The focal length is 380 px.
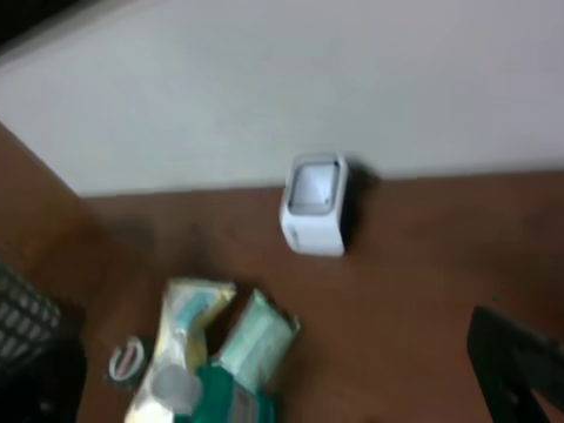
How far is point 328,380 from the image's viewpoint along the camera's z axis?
425 millimetres

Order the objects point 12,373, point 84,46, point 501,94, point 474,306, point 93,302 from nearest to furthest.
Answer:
point 12,373
point 474,306
point 501,94
point 84,46
point 93,302

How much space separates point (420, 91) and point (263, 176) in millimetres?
313

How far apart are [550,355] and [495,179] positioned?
1.663 feet

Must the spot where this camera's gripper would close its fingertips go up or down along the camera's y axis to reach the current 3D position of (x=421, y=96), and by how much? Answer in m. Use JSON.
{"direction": "up", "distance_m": 0.177}

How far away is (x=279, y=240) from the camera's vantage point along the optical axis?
0.601 meters

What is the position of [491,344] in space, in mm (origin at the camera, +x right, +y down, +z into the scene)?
(47, 30, 87)

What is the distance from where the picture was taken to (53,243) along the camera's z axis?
89.8 centimetres

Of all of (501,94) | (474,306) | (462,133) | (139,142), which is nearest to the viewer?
(474,306)

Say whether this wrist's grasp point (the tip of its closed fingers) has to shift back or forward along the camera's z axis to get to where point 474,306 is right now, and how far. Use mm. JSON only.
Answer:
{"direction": "forward", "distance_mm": 323}

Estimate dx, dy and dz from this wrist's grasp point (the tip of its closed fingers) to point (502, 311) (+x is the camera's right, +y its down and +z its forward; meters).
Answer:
(0.232, 0.069, 0.309)

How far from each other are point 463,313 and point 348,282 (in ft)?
0.451

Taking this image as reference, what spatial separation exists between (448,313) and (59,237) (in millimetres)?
879

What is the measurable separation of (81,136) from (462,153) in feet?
2.428

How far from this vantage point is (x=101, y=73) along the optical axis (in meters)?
0.640

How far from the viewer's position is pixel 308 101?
542mm

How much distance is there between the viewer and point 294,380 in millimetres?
440

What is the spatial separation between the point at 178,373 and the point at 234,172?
46.2 centimetres

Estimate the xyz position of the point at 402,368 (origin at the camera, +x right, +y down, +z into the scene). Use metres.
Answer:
(0.125, 0.164, 0.404)

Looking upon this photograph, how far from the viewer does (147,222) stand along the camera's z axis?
0.791 metres

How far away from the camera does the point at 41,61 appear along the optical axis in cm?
66.9

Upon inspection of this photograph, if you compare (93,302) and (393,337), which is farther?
(93,302)

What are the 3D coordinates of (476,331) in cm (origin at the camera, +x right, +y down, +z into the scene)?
(4.7, 2.9, 9.4)

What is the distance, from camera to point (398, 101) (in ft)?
1.631

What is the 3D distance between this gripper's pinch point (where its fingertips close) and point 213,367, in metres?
0.281

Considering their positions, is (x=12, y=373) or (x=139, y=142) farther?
(x=139, y=142)

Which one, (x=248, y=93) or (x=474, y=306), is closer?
(x=474, y=306)
